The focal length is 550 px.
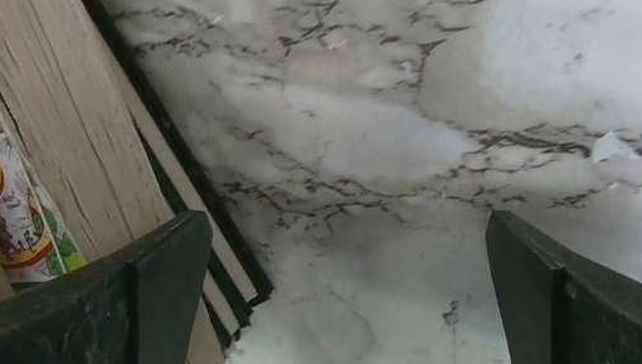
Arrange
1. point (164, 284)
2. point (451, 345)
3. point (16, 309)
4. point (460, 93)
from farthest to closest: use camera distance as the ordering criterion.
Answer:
point (451, 345)
point (460, 93)
point (164, 284)
point (16, 309)

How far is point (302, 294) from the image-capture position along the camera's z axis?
0.183m

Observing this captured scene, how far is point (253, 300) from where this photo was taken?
0.606 feet

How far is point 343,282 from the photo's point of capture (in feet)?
0.576

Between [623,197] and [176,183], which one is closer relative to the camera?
[623,197]

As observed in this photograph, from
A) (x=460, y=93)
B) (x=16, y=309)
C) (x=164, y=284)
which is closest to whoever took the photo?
(x=16, y=309)

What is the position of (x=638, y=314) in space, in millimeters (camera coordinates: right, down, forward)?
(45, 19, 74)

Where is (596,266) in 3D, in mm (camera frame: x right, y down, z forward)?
(51, 16, 98)

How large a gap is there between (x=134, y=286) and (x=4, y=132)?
2.35 inches

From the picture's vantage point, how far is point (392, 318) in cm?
17.2

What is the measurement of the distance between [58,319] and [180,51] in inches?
4.43

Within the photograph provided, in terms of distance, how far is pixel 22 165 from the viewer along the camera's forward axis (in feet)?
0.439

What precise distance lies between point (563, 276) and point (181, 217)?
9.0cm

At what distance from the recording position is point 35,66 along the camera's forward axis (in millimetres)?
139

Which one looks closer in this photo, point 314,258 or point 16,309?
point 16,309

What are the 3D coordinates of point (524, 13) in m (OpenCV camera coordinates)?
(0.051, -0.042, 0.131)

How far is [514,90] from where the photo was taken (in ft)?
0.451

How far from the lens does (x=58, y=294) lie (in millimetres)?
94

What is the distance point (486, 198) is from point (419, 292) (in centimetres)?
3.7

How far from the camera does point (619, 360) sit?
69mm

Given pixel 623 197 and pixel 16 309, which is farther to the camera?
pixel 623 197

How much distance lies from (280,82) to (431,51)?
0.047 meters

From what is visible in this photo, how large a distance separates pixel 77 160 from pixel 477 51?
0.105 m
